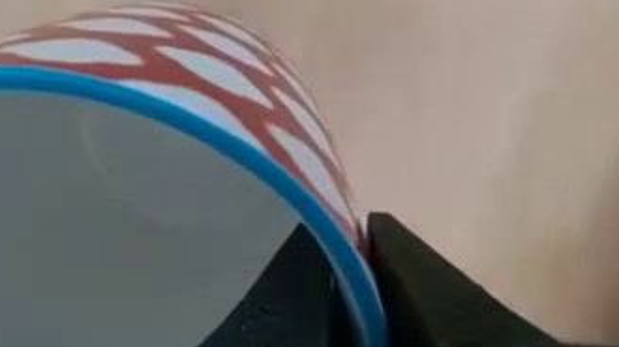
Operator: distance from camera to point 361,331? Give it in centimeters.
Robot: Roughly 8.1cm
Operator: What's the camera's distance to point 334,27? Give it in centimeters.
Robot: Roughly 23.1cm
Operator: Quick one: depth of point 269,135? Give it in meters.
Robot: Roughly 0.081m
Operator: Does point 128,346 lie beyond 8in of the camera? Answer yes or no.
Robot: No
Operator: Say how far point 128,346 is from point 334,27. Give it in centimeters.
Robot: Roughly 14.3cm
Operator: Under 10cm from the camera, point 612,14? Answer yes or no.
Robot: No
